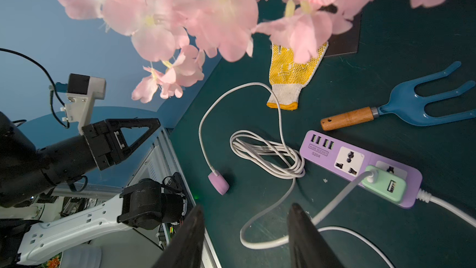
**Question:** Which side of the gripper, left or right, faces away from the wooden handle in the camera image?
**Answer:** left

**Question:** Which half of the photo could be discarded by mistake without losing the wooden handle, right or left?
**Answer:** left

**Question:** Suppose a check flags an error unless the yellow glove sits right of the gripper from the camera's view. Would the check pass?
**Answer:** yes

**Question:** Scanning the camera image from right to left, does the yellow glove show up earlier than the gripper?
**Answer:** yes

